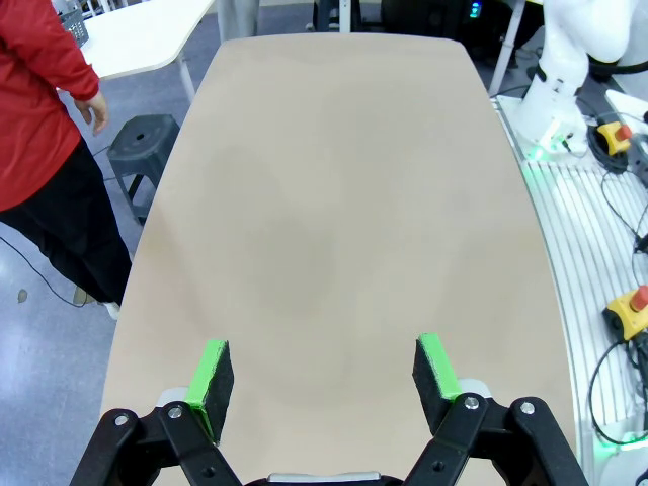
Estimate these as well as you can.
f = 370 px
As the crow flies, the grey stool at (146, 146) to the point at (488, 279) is 127.8 centimetres.
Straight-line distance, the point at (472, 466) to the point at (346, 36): 87.4 centimetres.
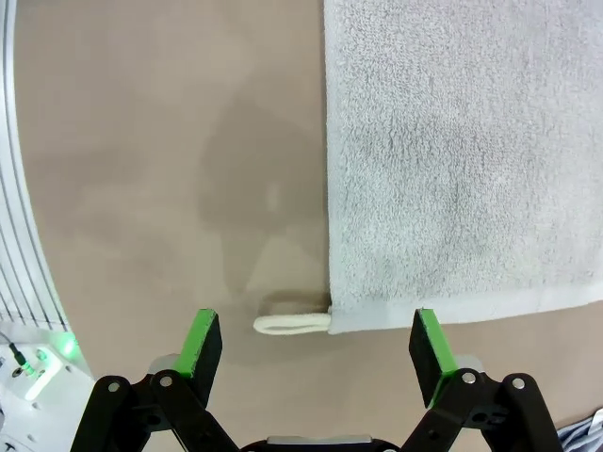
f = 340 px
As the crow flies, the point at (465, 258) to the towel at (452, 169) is 4.6 centimetres.
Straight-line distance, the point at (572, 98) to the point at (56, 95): 25.0 centimetres.
